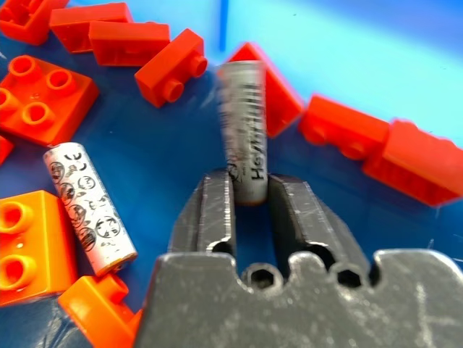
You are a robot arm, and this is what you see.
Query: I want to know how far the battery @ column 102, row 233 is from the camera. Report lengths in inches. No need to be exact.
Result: 4 in
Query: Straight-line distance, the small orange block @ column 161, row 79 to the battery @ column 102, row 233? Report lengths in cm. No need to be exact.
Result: 6 cm
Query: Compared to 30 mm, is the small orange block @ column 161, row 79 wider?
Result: No
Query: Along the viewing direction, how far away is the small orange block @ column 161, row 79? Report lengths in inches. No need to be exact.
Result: 4 in
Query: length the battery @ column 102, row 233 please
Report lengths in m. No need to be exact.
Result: 0.05 m
